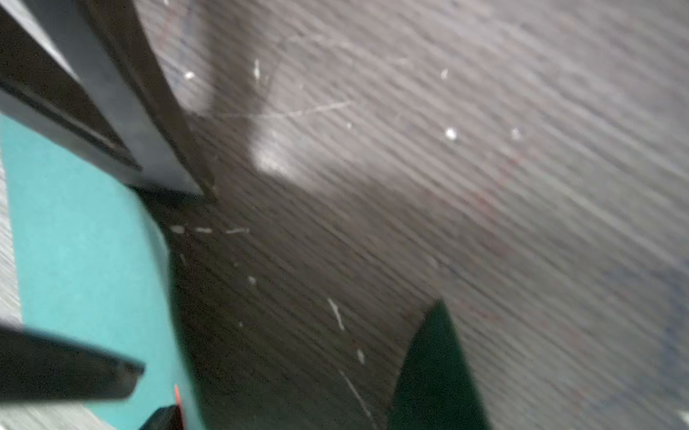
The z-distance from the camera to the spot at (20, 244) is 93 millimeters.
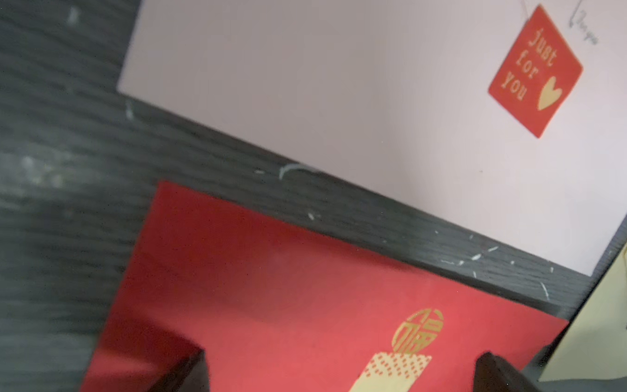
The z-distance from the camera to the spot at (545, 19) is 84 millimeters.
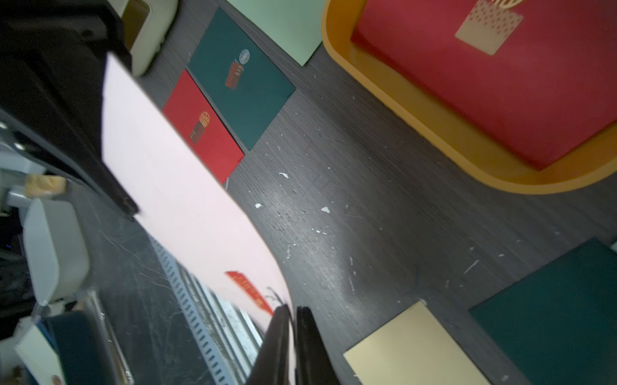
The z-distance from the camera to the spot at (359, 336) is 255 millimeters.
